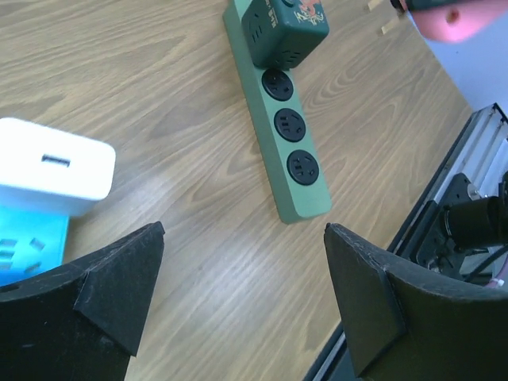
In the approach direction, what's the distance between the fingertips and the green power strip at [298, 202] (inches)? 3.7 in
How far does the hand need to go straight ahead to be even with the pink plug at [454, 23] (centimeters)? 6.3 cm
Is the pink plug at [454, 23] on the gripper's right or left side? Right
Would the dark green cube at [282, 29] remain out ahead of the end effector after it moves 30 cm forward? No
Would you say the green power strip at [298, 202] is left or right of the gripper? Right
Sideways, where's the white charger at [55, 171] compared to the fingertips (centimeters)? 9.3 cm left
